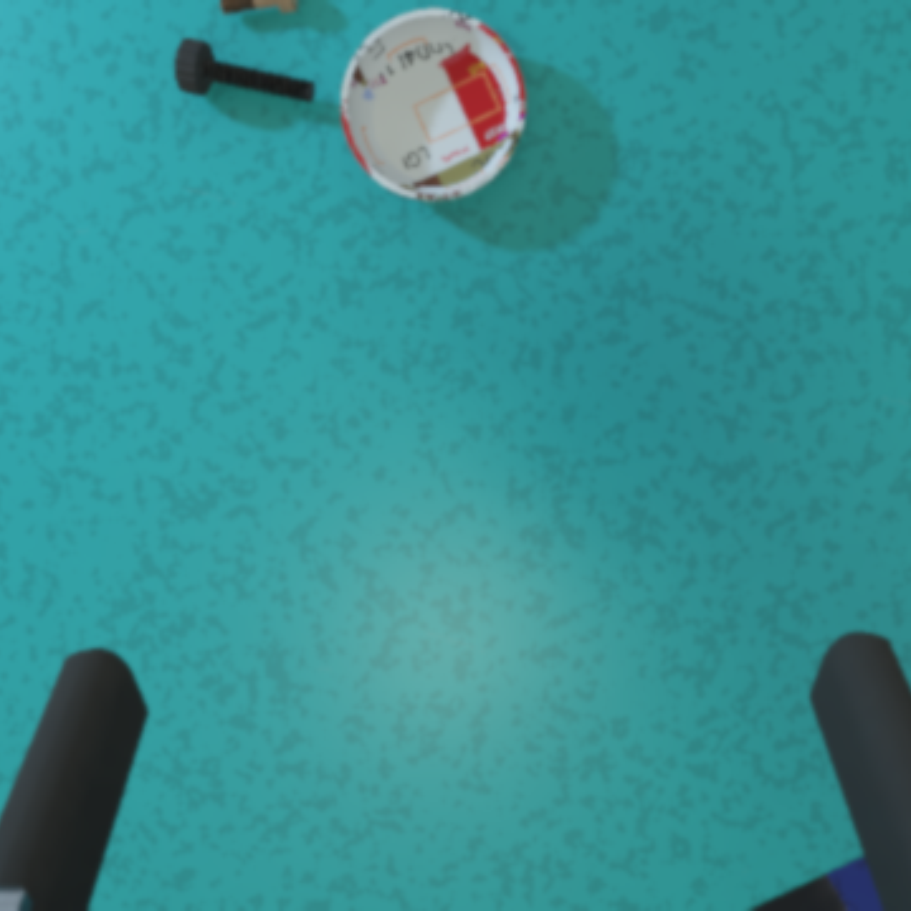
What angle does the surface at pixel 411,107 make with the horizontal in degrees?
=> 0
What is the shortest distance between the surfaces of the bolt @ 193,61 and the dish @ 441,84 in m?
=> 0.013
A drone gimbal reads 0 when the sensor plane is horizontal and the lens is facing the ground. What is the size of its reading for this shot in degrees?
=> 7
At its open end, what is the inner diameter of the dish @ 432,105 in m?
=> 0.063
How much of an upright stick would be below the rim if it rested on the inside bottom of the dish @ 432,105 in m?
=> 0.015
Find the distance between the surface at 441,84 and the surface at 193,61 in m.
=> 0.090
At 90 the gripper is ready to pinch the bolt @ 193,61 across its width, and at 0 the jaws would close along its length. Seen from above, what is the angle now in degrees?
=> 14
